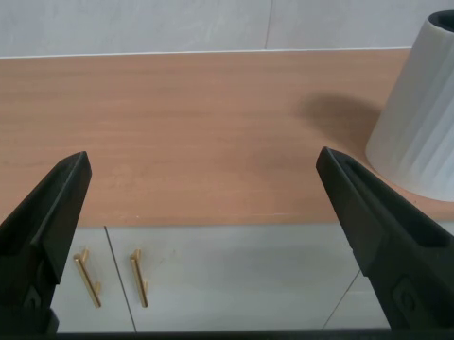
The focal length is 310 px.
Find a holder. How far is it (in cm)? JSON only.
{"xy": [435, 104], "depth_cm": 34.0}
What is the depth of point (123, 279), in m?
0.493
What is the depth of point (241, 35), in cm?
80.2
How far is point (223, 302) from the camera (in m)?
0.571
